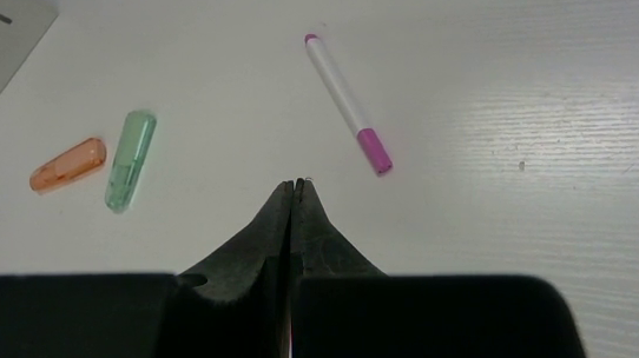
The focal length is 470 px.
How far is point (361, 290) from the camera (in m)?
0.033
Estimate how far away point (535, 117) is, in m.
0.283
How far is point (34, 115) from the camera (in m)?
0.466
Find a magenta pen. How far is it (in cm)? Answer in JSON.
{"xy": [348, 103], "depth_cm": 33.0}
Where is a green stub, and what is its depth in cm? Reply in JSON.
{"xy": [130, 159], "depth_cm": 38.6}
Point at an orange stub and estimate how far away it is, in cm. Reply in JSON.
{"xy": [67, 165], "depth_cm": 41.0}
